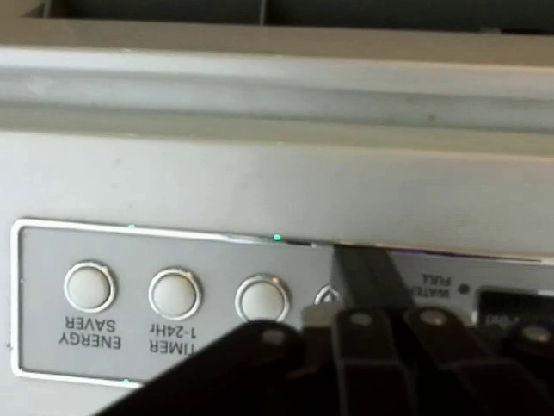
To keep a napkin apart from the white button @ (173, 289), which side of the photo, left or right, should it be placed on? right
With left and right reversed by mistake, which of the small button @ (261, 294) or the white button @ (173, 289) would be picked as 'the one on the left'? the small button
